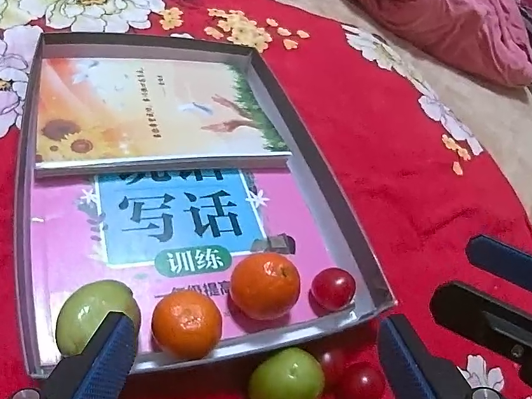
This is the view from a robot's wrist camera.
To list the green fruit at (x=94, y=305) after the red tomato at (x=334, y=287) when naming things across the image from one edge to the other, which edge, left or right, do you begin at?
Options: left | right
right
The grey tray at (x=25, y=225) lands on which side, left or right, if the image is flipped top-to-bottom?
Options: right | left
left
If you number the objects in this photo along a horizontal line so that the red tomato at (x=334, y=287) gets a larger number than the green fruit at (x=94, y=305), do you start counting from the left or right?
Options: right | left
left
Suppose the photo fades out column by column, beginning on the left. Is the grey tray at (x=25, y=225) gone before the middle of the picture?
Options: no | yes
yes
